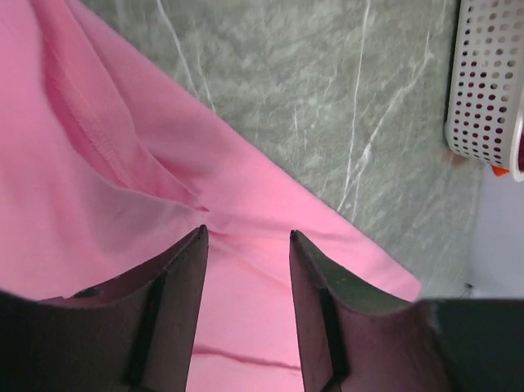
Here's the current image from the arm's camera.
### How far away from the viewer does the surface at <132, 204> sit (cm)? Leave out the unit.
17

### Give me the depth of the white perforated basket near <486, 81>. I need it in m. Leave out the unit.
0.35

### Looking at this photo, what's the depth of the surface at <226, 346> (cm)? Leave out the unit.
25

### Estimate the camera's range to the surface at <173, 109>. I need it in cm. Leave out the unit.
17

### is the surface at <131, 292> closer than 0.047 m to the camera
no

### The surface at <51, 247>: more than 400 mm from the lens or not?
no

